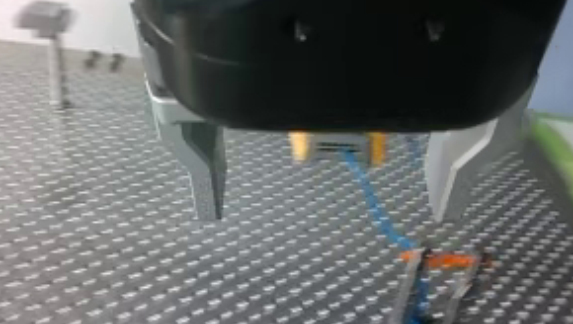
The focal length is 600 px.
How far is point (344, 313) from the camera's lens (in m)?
0.441

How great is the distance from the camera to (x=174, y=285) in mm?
440

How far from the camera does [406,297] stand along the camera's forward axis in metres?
0.259

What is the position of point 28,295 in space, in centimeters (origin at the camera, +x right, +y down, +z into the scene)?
(-17.8, 9.2, 41.3)

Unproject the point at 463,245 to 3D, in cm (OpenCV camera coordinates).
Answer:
(15.8, 7.5, 53.7)

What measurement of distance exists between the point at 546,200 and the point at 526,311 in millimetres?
190

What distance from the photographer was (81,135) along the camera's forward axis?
0.605 metres

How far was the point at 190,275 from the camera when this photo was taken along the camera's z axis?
0.452 m

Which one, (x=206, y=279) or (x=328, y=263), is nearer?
(x=206, y=279)

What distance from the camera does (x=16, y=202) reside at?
19.58 inches

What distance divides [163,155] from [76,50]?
26.8 centimetres

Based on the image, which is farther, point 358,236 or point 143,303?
point 358,236

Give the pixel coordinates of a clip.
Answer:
[427,291]

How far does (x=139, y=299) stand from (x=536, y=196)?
423 mm

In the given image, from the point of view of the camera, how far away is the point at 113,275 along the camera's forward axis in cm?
44.1

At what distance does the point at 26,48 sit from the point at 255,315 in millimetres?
520

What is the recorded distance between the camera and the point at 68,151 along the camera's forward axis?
575mm

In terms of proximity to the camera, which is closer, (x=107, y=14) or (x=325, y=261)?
(x=325, y=261)
